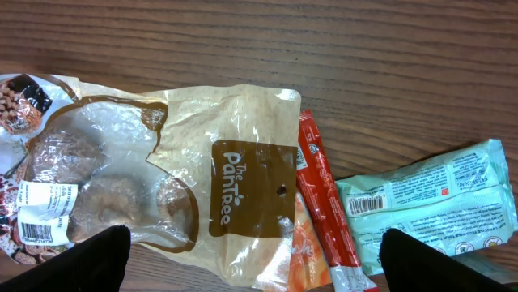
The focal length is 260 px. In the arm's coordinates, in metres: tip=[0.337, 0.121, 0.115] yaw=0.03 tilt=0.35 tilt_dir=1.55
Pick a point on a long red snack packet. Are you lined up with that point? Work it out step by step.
Long red snack packet: at (316, 182)
Where the gripper would land: (254, 183)
Offset right in the picture ≈ 0.047 m
Offset up in the picture ≈ -0.001 m
Picture right, in the arm's axes = (cos(yaw), sin(yaw)) = (cos(0.03), sin(0.03)) = (1.000, 0.030)
Picture up, in the arm's axes = (-sin(yaw), cos(yaw)) = (-0.030, 1.000)
Move = offset right × picture right + offset up × picture up = 0.047 × (1.000, 0.030) + (-0.001) × (-0.030, 1.000) = (0.047, 0.000) m
New position = tip + move = (0.337, 0.121) + (0.047, 0.000) = (0.384, 0.121) m
Distance to move = √(0.047² + 0.000²) = 0.047 m
Lined up (within 0.02 m)? 0.047 ≥ 0.02, so no
